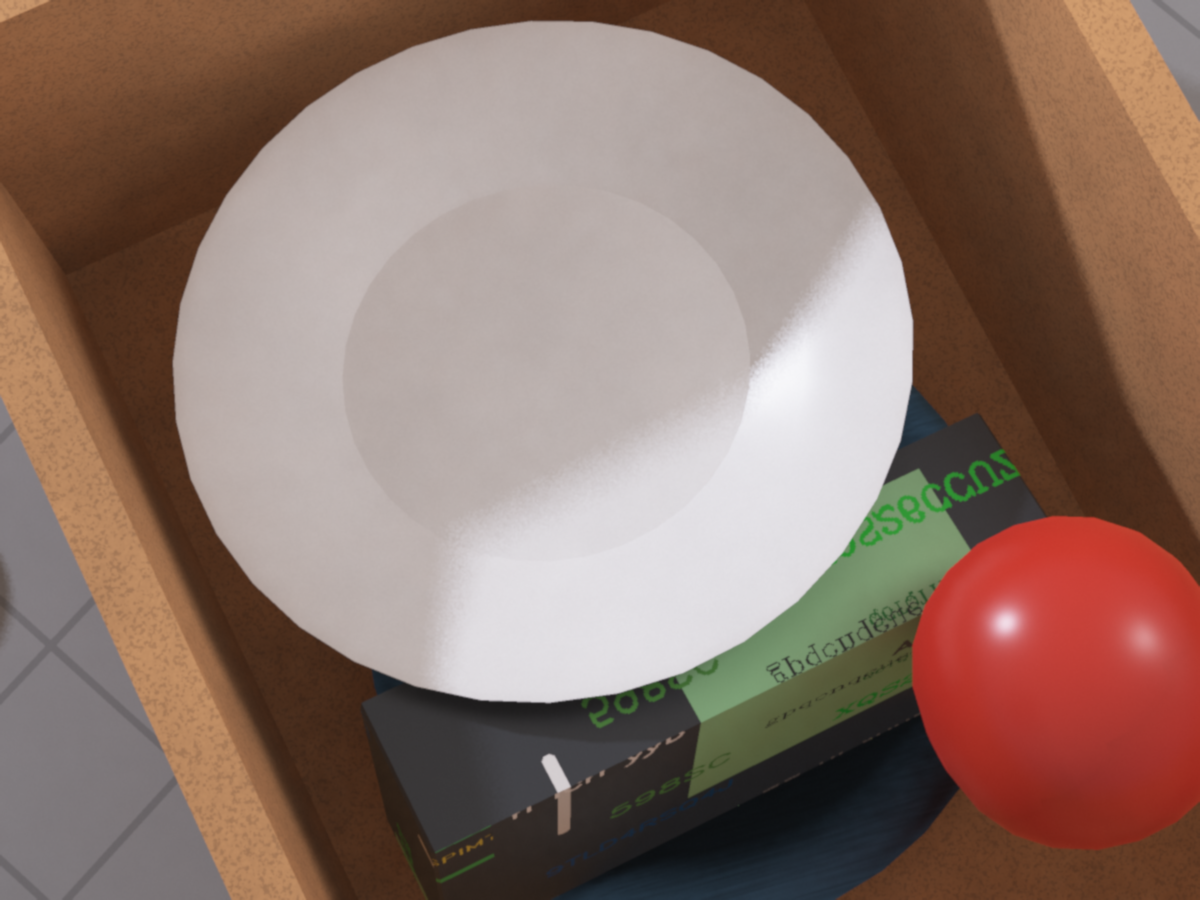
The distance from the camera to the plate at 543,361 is 55.3 cm.
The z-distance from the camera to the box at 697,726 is 51.4 cm.
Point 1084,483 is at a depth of 63.2 cm.
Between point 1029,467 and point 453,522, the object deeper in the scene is point 1029,467.
